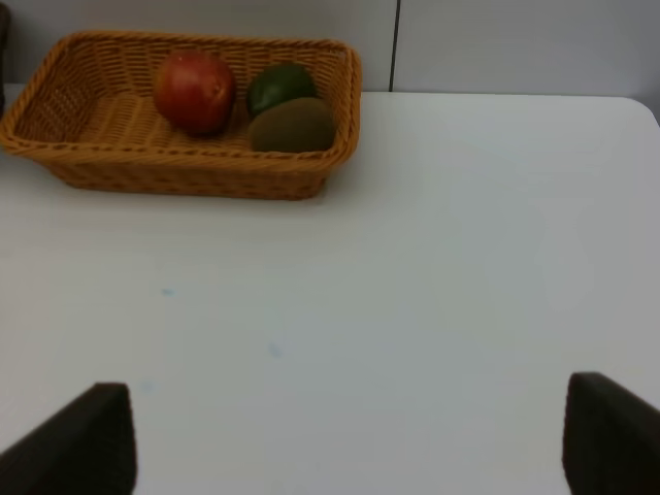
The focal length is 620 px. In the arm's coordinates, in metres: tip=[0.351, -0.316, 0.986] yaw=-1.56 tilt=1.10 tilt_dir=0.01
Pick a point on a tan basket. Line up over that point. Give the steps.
Tan basket: pixel (186, 174)
Going straight down, the gripper lands: below the image
Offset right in the image: about -0.127 m
Offset up in the image: about 0.345 m
Image right, in the arm's axes = (cos(yaw), sin(yaw)) = (cos(-1.56), sin(-1.56)) = (0.011, -1.000)
Image up, in the arm's axes = (-sin(yaw), cos(yaw)) = (1.000, 0.011)
Move = offset right * image right + offset up * image up = -0.127 * (0.011, -1.000) + 0.345 * (1.000, 0.011) = (0.344, 0.131) m
New position = tip + move = (0.351, -0.316) + (0.344, 0.131) = (0.695, -0.185) m
Distance to move = sqrt(0.344^2 + 0.131^2) = 0.368 m
Lined up before the move (within 0.02 m)? 0.368 >= 0.02, so no
